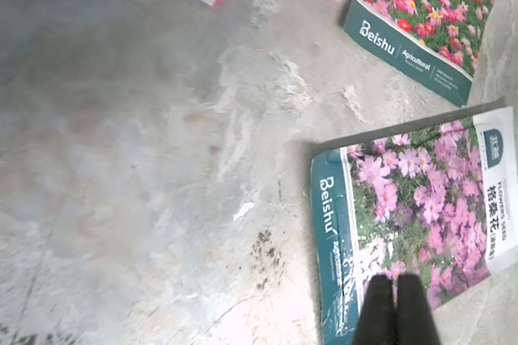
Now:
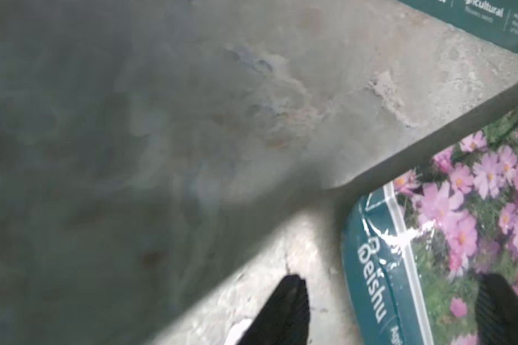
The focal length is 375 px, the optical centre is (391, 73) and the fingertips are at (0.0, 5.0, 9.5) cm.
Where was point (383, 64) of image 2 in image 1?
[350, 81]
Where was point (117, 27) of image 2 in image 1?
[224, 33]
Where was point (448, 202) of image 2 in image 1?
[379, 170]
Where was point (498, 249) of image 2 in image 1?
[412, 214]
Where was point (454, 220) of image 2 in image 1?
[382, 183]
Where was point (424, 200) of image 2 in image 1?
[364, 164]
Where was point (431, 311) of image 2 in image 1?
[360, 238]
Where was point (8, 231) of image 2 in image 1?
[161, 113]
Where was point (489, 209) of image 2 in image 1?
[407, 184]
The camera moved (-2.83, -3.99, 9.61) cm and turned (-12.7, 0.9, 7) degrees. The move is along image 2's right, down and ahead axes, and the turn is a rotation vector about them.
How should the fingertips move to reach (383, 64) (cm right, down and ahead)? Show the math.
In image 1: (350, 81)
Lens distortion: small
With the camera's turn undone = (350, 81) rotated by (12.7, -0.9, -7) degrees = (339, 2)
Disparity in y = 2 − 64 = -62 px
Pixels from centre = 2 − 73 = -71 px
Depth = (focal length × move down − pixels from centre × move ahead) ÷ disparity = (375 × (-3.99) − (-71) × 9.61) ÷ (-62) = (-1496.25 − (-682.31)) ÷ (-62) = -813.94 ÷ (-62) = 13.1 cm
Right of the camera = (x − centre x) × depth ÷ focal length = (383 − 391) × 13.1 ÷ 375 = -0.3 cm
Down from the camera = (y − centre y) × depth ÷ focal length = (64 − 73) × 13.1 ÷ 375 = -0.3 cm
From the fingertips = (right, down, depth) − fingertips = (-0.3, -0.3, 13.1) − (0.0, 5.0, 9.5) = (-0.3, -5.3, 3.6) cm
Between the fingers? no
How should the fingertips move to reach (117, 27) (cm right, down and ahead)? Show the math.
In image 1: (224, 33)
Lens distortion: small
With the camera's turn undone = (224, 33) rotated by (12.7, -0.9, -7) degrees = (200, -32)
Disparity in x = 200 − 117 = 83 px
Pixels from centre = 200 − 391 = -191 px
Depth = (focal length × move right − pixels from centre × move ahead) ÷ disparity = (375 × (-2.83) − (-191) × 9.61) ÷ 83 = (-1061.25 − (-1835.51)) ÷ 83 = 774.26 ÷ 83 = 9.3 cm
Right of the camera = (x − centre x) × depth ÷ focal length = (117 − 391) × 9.3 ÷ 375 = -6.8 cm
Down from the camera = (y − centre y) × depth ÷ focal length = (27 − 73) × 9.3 ÷ 375 = -1.1 cm
From the fingertips = (right, down, depth) − fingertips = (-6.8, -1.1, 9.3) − (0.0, 5.0, 9.5) = (-6.8, -6.1, -0.2) cm
Between the fingers? no
